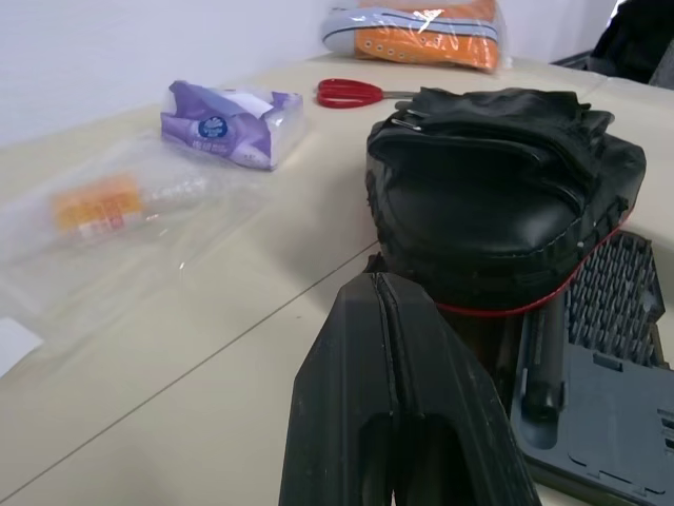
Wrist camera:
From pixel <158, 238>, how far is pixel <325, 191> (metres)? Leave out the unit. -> 0.141
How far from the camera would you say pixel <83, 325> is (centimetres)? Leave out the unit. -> 24.3
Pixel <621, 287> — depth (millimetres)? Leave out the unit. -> 251
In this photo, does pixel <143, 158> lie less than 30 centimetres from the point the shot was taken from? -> no
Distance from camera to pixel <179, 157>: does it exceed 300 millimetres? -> yes
